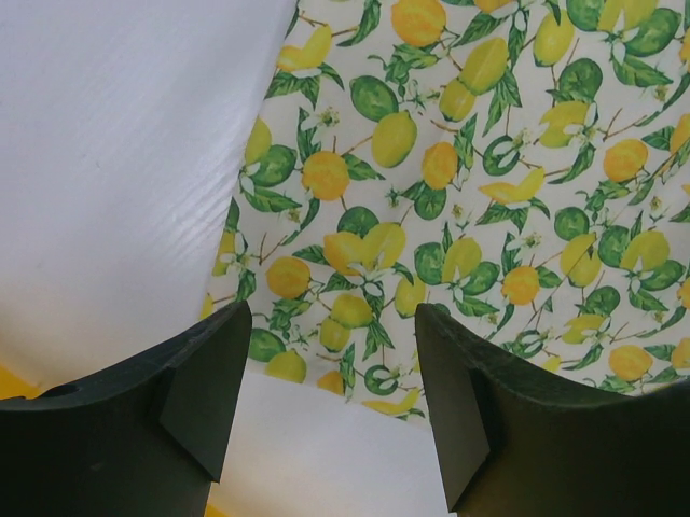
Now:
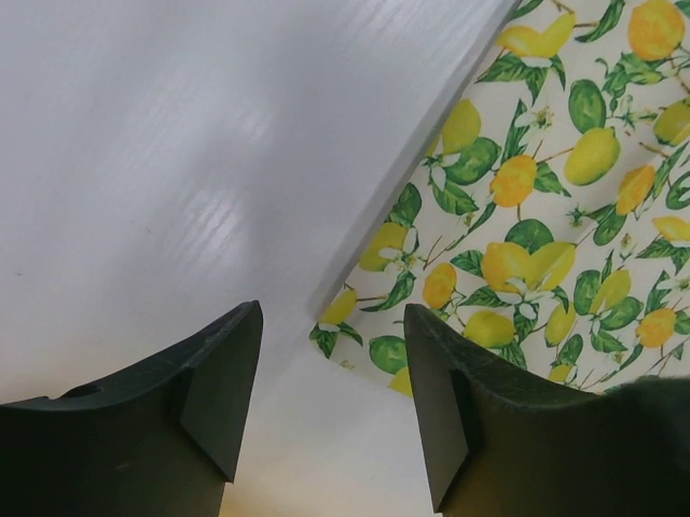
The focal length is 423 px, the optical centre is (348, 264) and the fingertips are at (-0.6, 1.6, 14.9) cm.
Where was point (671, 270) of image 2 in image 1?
[514, 231]
